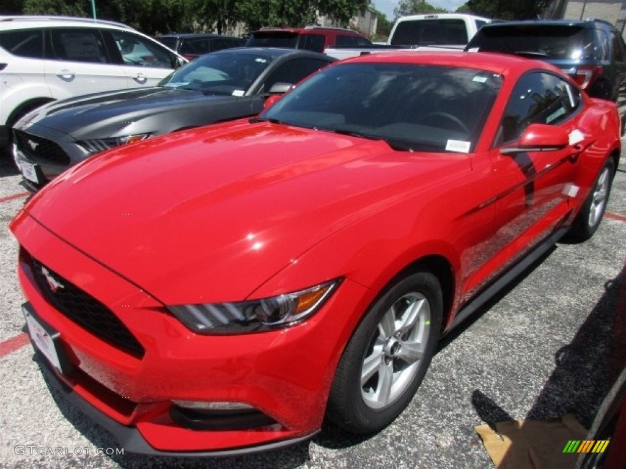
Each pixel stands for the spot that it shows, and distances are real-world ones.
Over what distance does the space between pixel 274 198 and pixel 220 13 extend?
70.4ft

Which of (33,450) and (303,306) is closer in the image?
(303,306)

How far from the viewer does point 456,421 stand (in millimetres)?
2199

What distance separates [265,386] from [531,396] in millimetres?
1516

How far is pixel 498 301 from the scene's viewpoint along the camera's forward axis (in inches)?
128

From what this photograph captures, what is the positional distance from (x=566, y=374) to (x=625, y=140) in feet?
27.1

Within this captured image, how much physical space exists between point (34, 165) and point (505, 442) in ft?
12.3

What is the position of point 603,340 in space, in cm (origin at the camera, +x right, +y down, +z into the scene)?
(172, 63, 290)

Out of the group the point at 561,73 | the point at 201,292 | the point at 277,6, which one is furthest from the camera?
the point at 277,6

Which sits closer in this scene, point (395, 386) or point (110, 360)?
point (110, 360)

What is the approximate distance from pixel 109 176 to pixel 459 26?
8952 mm

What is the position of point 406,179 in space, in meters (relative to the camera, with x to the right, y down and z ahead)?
(0.41, -0.24, 2.12)

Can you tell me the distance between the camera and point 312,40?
1049 centimetres

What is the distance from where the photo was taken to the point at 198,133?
9.32ft

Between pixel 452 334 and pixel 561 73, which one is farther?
pixel 561 73

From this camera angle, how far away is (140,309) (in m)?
1.53

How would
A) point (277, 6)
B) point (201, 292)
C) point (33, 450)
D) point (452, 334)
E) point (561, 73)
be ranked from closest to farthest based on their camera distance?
point (201, 292), point (33, 450), point (452, 334), point (561, 73), point (277, 6)

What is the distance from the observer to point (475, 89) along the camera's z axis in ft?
8.98

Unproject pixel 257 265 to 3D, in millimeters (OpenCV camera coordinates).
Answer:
(-179, 100, 1579)

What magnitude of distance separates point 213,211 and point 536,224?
218 cm

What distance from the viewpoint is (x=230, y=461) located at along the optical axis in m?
1.94

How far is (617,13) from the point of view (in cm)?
3462

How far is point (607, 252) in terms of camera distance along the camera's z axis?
4.14 metres
